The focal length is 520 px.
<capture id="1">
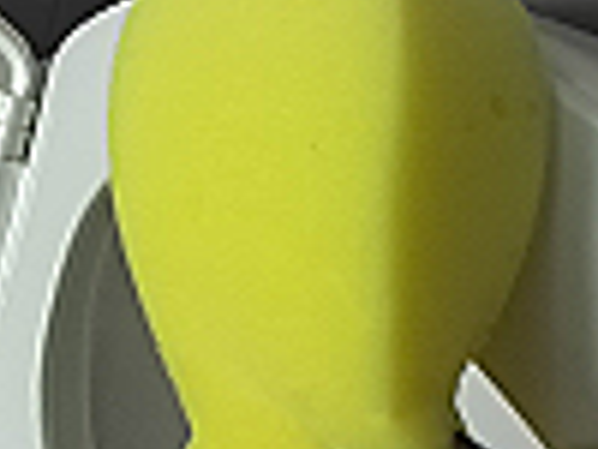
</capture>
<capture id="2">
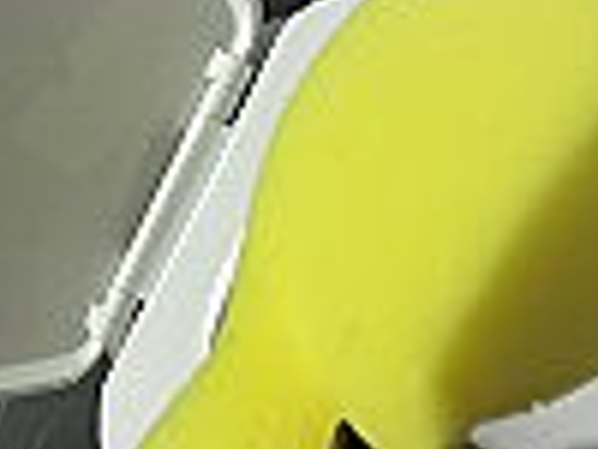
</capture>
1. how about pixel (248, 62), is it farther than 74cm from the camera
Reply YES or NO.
NO
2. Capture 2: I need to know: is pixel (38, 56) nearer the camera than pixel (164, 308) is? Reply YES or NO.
YES
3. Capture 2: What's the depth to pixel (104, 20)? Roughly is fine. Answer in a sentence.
From the lens, pixel (104, 20) is about 30cm away.
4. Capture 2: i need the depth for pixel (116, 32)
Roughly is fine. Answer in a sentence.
Judging by eye, pixel (116, 32) is 30cm from the camera.
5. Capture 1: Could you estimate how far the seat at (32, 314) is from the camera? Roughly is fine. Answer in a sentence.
Looking through the camera, the seat at (32, 314) is about 33cm away.
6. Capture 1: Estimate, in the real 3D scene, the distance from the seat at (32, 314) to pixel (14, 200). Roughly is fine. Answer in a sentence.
The estimated distance from pixel (14, 200) to the seat at (32, 314) is 7cm.
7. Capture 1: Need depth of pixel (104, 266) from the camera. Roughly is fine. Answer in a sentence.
Judging by eye, pixel (104, 266) is 34cm from the camera.
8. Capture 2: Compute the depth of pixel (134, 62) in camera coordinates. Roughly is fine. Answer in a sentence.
The scene depth at pixel (134, 62) is 31cm.
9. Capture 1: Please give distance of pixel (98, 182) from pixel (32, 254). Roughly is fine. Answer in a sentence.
The direct distance between pixel (98, 182) and pixel (32, 254) works out to 7cm.
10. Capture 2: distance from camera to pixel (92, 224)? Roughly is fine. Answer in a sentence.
The depth of pixel (92, 224) is 34cm.
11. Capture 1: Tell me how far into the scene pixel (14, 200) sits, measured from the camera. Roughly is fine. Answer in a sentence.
Relative to the camera, pixel (14, 200) sits at a depth of 34cm.
